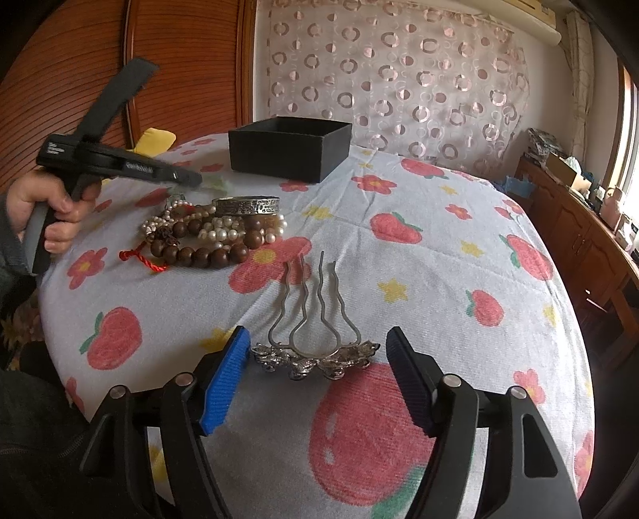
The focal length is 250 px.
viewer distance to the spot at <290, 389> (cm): 10.6
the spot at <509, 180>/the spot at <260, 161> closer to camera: spot at <260, 161>
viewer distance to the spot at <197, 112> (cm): 88.8
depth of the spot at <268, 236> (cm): 18.0
